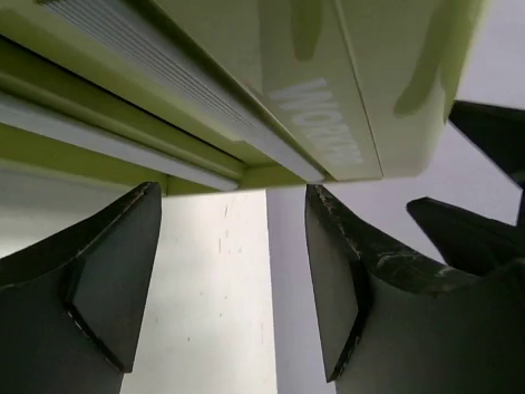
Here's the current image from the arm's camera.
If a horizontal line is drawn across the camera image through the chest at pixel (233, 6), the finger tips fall below it.
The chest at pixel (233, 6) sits 0.08 metres from the camera.
